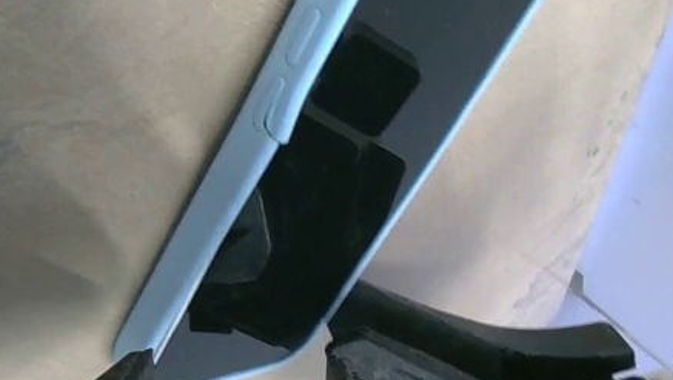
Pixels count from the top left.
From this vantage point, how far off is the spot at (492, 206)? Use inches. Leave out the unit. 12.1
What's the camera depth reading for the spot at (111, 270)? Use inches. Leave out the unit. 5.6
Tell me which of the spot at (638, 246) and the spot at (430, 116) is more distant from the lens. spot at (638, 246)
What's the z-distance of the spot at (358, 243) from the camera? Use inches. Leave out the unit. 7.8
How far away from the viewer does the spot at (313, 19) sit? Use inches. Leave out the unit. 5.1
